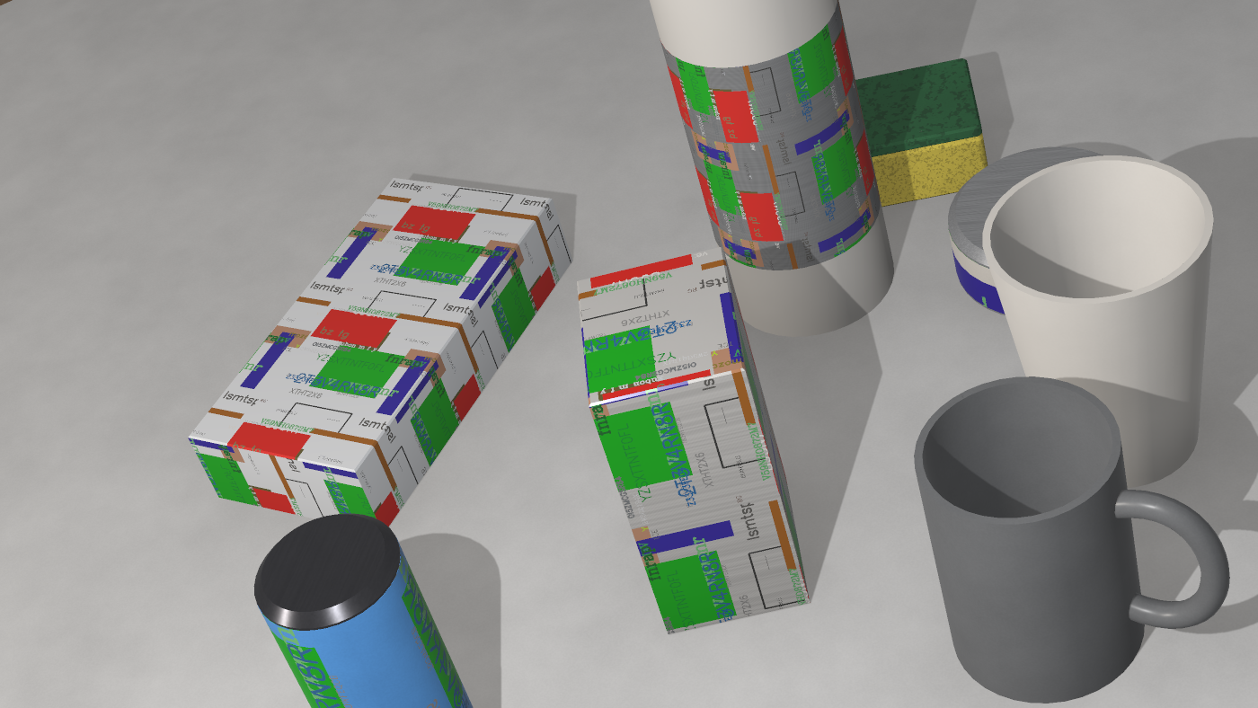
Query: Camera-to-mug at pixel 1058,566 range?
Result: Around 77.6 centimetres.
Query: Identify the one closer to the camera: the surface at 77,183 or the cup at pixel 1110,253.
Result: The closer one is the cup at pixel 1110,253.
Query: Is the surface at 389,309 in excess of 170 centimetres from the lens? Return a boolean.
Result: false
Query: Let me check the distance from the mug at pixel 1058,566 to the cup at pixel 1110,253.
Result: Estimated: 17.0 centimetres.
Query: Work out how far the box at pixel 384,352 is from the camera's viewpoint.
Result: 100.2 centimetres or so.
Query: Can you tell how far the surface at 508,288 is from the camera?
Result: I'd say 103.4 centimetres.
